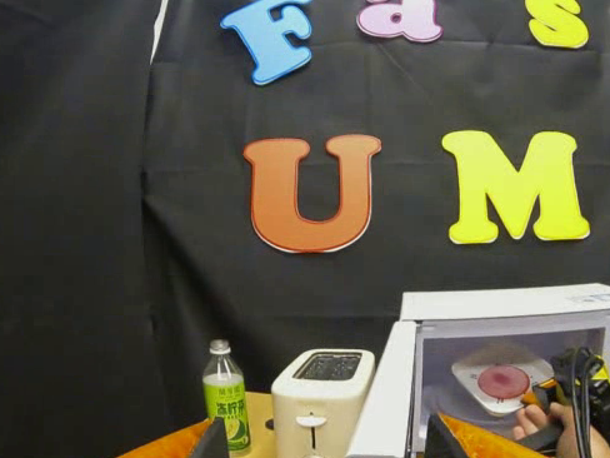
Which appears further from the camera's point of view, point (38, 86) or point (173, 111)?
point (173, 111)

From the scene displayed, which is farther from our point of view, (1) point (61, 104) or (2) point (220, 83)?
(2) point (220, 83)

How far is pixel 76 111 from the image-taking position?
2.385ft

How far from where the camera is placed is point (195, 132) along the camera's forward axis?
35.82 inches

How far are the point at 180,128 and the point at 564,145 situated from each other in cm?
91.0

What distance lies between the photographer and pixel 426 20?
0.884m

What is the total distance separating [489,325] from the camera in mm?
415

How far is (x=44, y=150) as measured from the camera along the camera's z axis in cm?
66.3

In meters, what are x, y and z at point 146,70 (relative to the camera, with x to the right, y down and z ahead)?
(-0.409, -0.458, 0.891)

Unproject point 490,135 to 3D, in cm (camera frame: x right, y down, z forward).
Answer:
(41.3, -24.5, 81.0)

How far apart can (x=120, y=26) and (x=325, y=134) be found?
623 millimetres

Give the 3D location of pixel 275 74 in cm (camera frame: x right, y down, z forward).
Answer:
(-7.9, -43.6, 92.8)

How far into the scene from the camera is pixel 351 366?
0.508m

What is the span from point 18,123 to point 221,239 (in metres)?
0.534

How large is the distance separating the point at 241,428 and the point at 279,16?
3.524 feet

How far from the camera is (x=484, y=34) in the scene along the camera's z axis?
2.770 ft

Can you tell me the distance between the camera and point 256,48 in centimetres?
94.4

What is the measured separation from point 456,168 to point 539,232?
0.243 metres

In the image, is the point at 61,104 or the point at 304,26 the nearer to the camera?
the point at 61,104

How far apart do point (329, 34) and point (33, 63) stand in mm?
715

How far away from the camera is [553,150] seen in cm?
77.1
